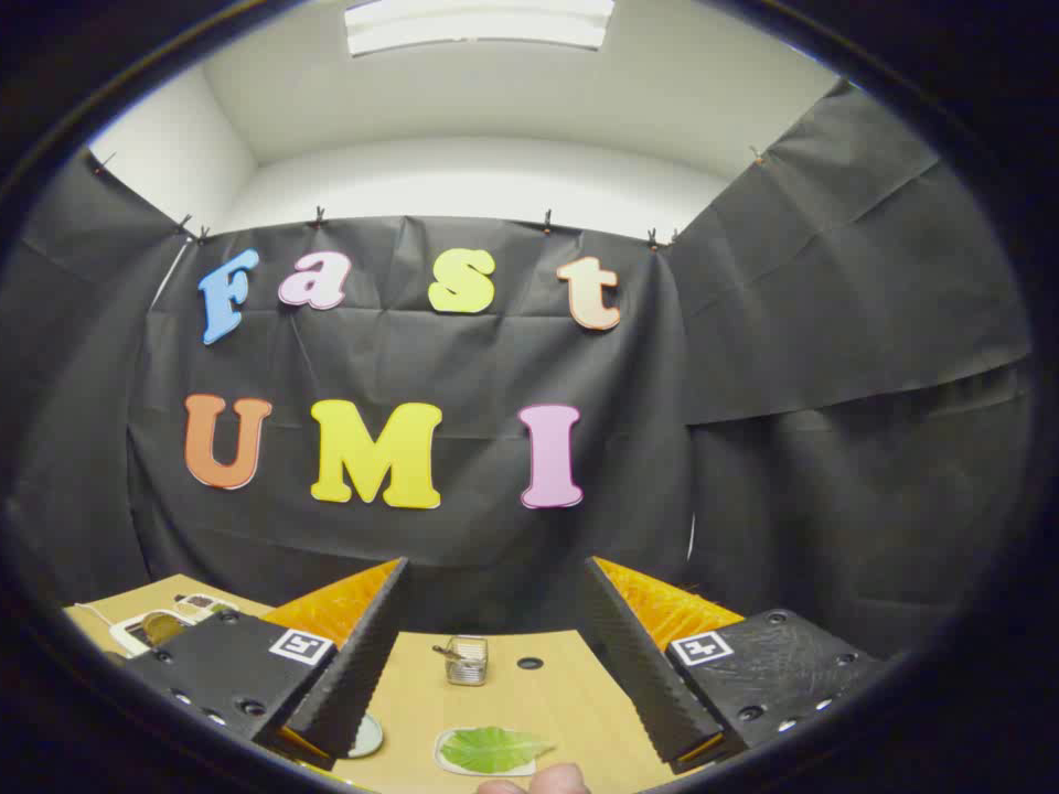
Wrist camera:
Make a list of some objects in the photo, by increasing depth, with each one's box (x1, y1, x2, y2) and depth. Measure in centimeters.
- blue letter F: [199, 249, 259, 344], 85.7 cm
- yellow letter M: [311, 400, 441, 508], 89.3 cm
- pink letter I: [518, 405, 582, 508], 92.2 cm

